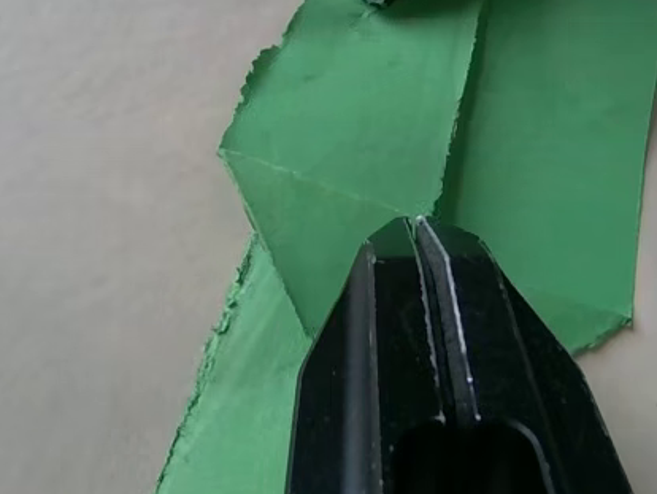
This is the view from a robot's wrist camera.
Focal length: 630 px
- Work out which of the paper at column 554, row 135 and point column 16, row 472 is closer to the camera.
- Point column 16, row 472
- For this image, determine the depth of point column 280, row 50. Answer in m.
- 0.133 metres
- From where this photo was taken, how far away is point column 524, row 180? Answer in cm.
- 12.3 centimetres
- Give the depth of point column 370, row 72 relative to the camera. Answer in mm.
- 130 millimetres
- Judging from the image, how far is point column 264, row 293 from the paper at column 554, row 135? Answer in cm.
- 6.9 centimetres
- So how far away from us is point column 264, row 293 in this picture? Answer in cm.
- 11.0 centimetres
